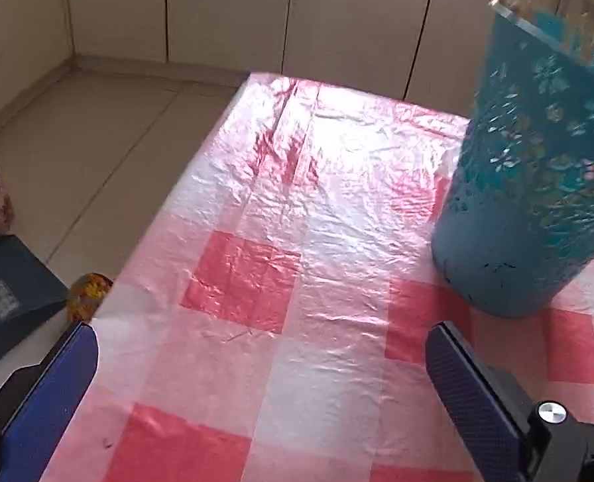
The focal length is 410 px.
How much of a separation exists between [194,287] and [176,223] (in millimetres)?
46

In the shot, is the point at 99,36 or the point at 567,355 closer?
the point at 567,355

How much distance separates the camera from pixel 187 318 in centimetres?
20.1

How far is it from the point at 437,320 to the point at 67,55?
1418 millimetres

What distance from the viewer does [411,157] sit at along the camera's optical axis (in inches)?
12.88

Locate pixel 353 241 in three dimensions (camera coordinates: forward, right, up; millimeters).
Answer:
(257, 36, 0)

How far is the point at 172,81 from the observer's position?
1.21 meters

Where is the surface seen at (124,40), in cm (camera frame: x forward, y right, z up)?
(110.8, -54.3, 63.9)

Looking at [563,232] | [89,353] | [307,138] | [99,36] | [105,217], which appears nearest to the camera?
[89,353]

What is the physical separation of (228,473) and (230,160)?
0.20 metres

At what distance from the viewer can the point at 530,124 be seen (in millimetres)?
155

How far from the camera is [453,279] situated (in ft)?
0.79

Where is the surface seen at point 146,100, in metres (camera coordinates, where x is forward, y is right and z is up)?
(1.122, -0.453, 0.422)

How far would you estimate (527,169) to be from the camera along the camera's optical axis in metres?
0.17

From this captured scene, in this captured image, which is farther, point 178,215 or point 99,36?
point 99,36

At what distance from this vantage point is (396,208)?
28.3 centimetres

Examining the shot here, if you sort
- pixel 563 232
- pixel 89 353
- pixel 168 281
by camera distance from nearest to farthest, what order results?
pixel 89 353 < pixel 563 232 < pixel 168 281

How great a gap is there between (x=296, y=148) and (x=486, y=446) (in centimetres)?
26.3

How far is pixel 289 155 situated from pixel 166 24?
40.62 inches

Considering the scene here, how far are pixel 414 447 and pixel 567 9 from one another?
115.1 cm

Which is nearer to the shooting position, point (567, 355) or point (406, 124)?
point (567, 355)

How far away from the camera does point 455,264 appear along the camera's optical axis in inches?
9.26

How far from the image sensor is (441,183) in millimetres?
312
